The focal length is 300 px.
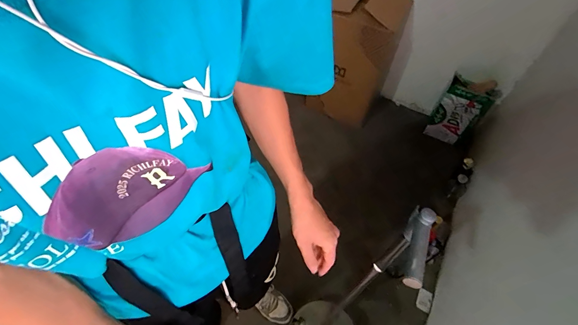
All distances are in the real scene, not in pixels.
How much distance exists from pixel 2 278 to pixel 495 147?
1887mm

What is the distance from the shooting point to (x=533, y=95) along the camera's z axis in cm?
127.8

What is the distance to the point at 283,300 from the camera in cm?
115.4

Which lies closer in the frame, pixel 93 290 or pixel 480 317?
pixel 93 290

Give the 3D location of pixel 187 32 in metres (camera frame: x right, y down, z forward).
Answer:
(-0.071, -0.091, 0.210)

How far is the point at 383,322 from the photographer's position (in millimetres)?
1193

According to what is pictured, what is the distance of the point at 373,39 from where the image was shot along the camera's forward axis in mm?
1321

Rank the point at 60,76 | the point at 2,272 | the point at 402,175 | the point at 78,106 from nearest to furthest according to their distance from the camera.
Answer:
the point at 60,76 < the point at 78,106 < the point at 2,272 < the point at 402,175

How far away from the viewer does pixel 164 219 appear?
0.982 ft

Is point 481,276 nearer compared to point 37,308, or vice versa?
point 37,308

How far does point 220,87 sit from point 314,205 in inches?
11.41

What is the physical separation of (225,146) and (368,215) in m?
1.271

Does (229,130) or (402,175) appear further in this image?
(402,175)

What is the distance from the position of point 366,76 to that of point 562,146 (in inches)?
32.46

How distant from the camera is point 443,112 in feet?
5.011

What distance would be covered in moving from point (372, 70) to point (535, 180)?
2.646 feet

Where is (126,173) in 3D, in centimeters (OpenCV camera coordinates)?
(-13.2, 0.9, 24.5)

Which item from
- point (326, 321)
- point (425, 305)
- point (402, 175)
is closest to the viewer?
point (326, 321)

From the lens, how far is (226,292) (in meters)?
0.505

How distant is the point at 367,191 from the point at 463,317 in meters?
0.634

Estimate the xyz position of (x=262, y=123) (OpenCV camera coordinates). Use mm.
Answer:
(-39, -58, 443)

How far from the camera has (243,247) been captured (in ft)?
1.552

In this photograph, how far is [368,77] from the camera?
1.432m
